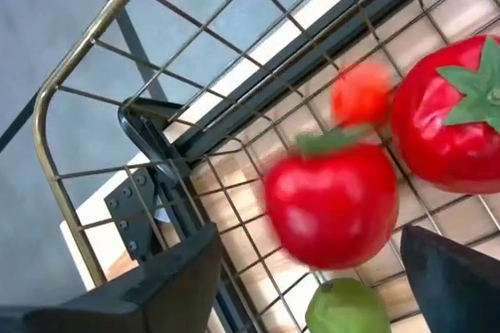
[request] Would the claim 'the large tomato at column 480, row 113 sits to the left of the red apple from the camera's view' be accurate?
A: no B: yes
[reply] A
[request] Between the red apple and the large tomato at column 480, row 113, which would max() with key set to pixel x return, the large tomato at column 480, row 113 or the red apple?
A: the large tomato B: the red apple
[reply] A
